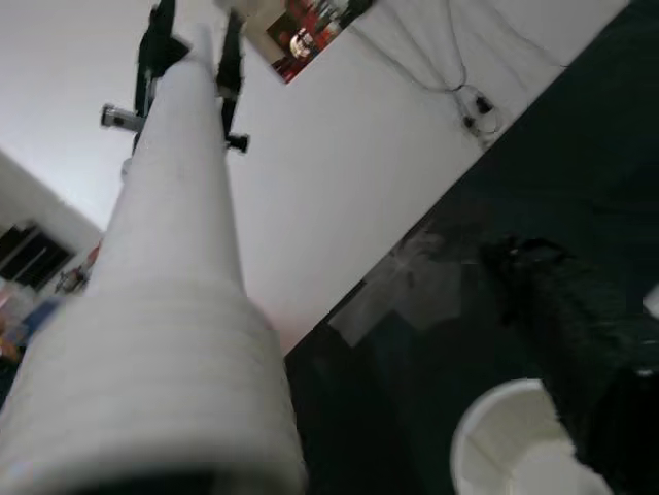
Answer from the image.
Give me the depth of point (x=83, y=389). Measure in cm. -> That's 8.6 cm.
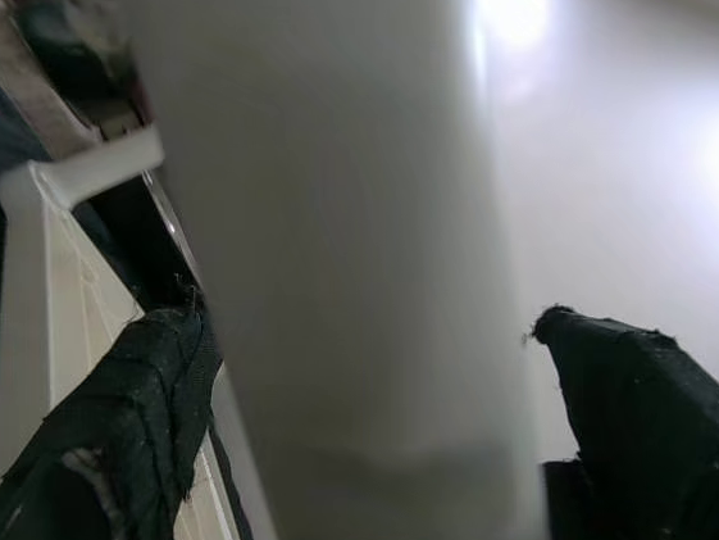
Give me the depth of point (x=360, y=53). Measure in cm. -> That's 5.7 cm.
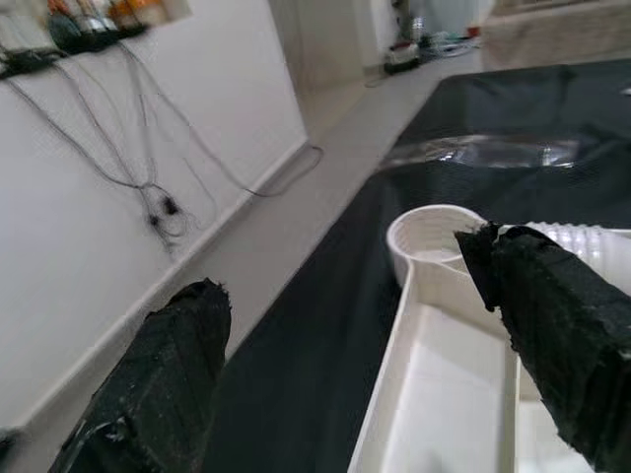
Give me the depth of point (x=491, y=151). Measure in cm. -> That's 38.4 cm.
